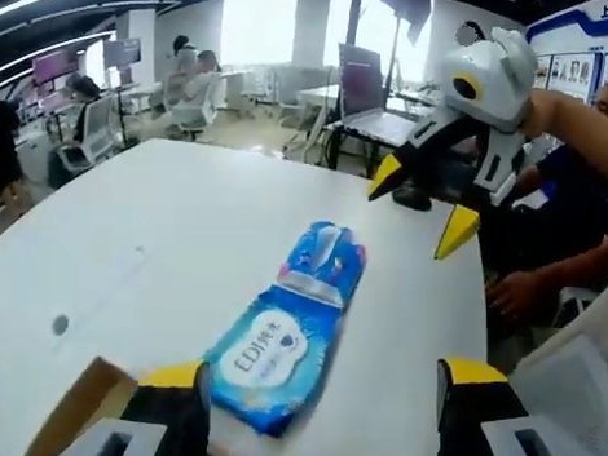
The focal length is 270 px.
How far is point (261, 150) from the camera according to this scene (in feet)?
9.931

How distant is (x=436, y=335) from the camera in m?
0.329

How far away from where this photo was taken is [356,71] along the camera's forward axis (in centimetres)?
73.1

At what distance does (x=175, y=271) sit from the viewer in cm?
40.5

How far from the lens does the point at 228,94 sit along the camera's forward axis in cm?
417.7

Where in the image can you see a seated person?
(586, 180)

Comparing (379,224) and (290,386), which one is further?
(379,224)

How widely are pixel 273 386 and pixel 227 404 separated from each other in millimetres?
51

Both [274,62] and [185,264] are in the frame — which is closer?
[185,264]

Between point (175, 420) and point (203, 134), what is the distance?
3.941 meters

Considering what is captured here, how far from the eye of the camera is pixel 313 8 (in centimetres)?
352.3

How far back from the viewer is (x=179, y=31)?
412.1 centimetres

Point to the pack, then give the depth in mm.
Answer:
[285, 336], 289 mm

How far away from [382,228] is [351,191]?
0.489 ft

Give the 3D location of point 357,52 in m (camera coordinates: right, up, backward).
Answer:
(0.156, 0.553, -0.715)

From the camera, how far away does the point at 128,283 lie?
1.228ft

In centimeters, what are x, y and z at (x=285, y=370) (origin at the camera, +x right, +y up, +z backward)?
(-2.1, -14.6, -25.4)

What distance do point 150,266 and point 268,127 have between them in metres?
3.602

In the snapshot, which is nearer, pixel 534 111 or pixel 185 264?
pixel 534 111
